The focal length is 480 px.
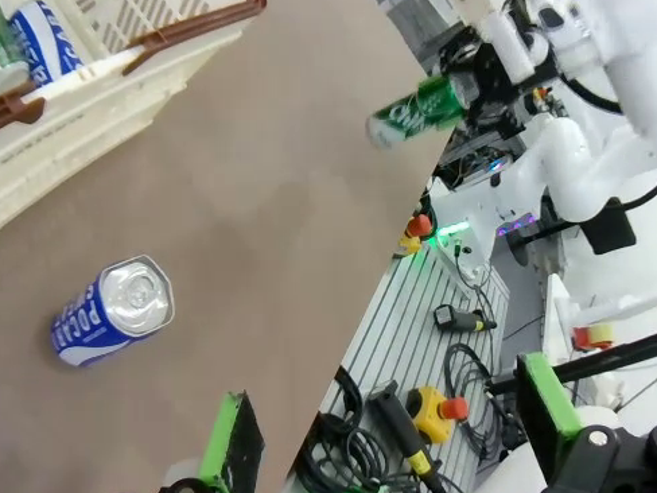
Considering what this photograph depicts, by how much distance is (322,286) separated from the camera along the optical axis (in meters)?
0.619

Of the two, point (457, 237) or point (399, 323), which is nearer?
point (399, 323)

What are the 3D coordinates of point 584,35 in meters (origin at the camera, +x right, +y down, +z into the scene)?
(0.263, -0.224, 0.426)

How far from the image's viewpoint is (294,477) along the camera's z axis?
23.93 inches

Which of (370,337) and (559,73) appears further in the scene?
(370,337)

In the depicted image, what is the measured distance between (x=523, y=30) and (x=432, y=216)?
0.716 m

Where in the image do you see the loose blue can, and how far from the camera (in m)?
[115,310], 0.273 m

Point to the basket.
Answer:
[136, 31]

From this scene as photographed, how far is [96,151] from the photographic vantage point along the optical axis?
0.415 m

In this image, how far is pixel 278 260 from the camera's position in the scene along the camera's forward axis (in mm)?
575

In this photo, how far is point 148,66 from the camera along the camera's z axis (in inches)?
11.76

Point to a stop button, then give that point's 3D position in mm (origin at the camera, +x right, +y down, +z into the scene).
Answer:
[444,410], at (204, 292, 813)

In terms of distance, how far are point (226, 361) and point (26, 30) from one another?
376mm

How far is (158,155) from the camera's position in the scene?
497 millimetres

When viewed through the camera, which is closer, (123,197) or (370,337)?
(123,197)

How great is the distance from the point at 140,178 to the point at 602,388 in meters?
1.474

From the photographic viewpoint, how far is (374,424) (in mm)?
770

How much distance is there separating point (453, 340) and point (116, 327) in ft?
2.923

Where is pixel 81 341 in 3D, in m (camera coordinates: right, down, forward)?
(-0.174, 0.065, 0.307)

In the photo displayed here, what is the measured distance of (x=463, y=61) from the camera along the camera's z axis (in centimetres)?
51.8
